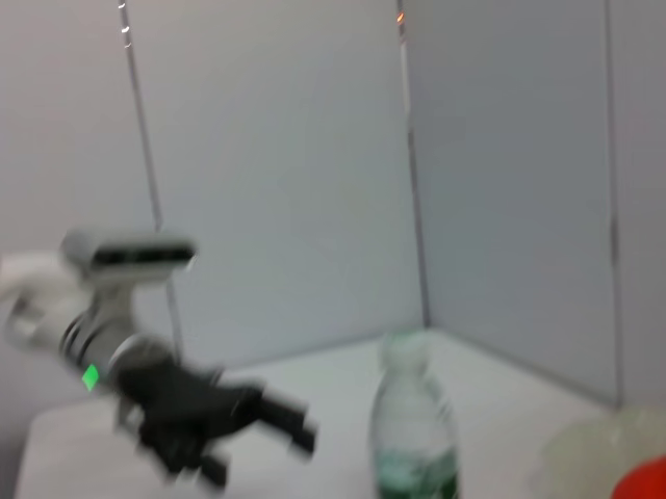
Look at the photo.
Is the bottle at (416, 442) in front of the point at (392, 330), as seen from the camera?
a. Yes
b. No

a. Yes

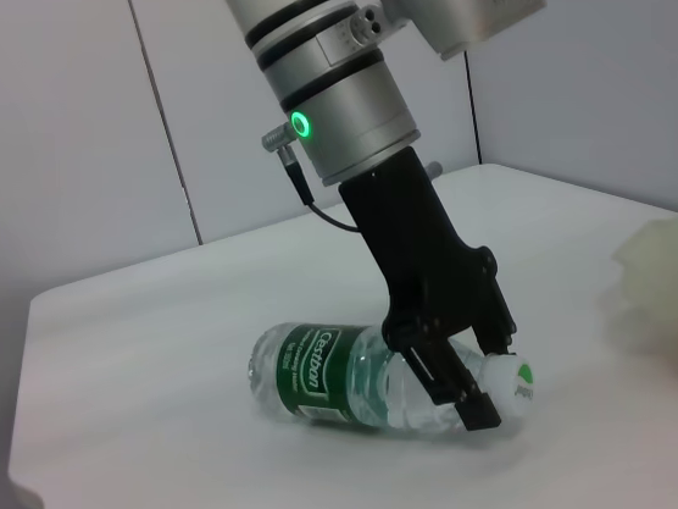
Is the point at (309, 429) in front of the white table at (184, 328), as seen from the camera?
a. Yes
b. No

a. Yes

